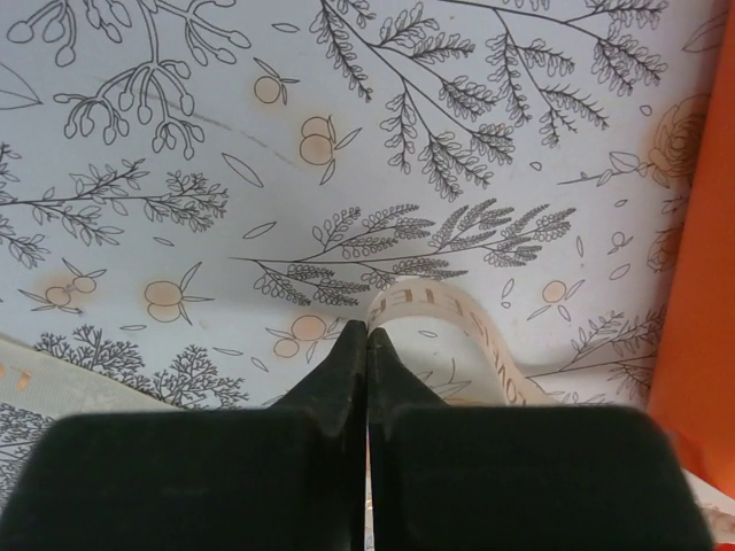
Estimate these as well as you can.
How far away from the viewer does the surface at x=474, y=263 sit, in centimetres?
Maybe 15.4 cm.
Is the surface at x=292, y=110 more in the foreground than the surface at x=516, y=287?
yes
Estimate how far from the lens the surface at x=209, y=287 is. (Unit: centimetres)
About 14.3 cm from the camera.
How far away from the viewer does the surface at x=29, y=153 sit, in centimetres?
11.8 cm from the camera.
